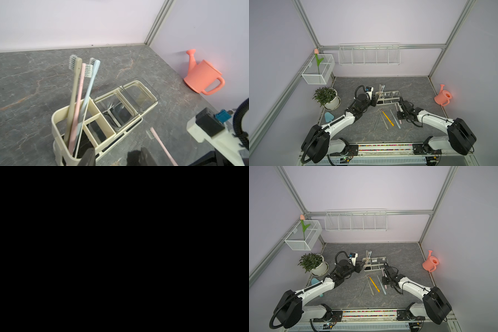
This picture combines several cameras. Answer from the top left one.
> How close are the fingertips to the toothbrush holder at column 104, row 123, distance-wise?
11.8 centimetres
